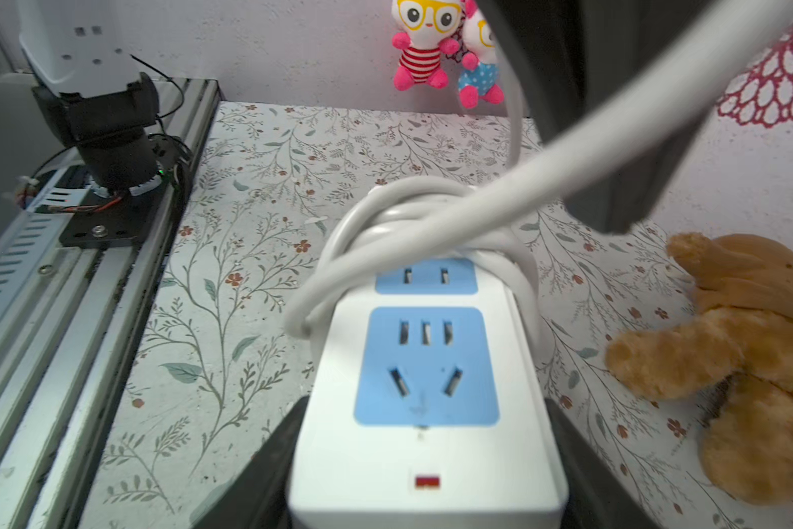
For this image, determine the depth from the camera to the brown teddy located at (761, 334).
I'd estimate 313 mm.
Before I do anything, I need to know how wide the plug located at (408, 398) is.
It's about 31 mm across.
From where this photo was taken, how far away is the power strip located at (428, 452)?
Close to 68 mm.
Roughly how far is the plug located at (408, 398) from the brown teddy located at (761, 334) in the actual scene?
About 398 mm.
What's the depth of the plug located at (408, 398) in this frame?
76 mm from the camera.
